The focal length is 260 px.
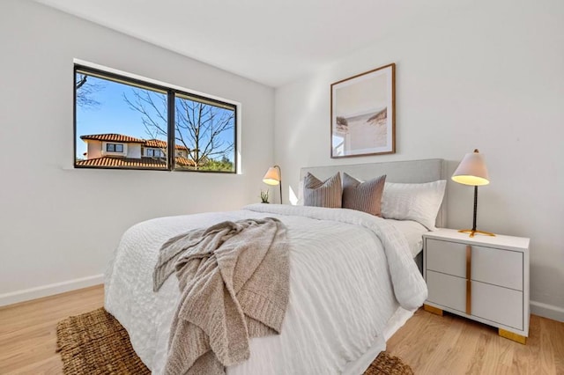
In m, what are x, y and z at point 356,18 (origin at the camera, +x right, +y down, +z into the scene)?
(0.70, -1.60, 2.43)

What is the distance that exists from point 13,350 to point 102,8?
2683 mm

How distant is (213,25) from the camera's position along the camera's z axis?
2.54m

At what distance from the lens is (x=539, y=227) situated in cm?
194

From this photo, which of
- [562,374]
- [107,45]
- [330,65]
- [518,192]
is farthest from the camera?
[330,65]

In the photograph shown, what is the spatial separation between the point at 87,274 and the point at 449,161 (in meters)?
3.62

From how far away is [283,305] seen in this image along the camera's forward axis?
891 millimetres

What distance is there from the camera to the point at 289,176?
13.0 ft

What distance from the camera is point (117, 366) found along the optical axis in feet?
4.52

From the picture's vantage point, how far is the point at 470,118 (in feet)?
7.41

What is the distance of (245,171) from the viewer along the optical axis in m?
3.83

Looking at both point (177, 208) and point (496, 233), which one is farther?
point (177, 208)

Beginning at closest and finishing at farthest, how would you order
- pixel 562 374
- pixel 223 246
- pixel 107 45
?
pixel 223 246 → pixel 562 374 → pixel 107 45

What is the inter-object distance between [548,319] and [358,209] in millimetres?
1532

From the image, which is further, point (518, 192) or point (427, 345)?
point (518, 192)

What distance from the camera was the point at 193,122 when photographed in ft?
11.2

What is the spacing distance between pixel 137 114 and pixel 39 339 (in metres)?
2.23

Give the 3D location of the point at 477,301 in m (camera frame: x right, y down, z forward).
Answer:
(1.33, 0.78, 1.76)

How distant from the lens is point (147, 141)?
3.01 m

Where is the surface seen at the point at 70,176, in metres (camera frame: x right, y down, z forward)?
(-2.00, -0.10, 2.43)

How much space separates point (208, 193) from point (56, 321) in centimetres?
192

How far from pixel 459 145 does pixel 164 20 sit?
118 inches

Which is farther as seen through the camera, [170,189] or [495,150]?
[170,189]
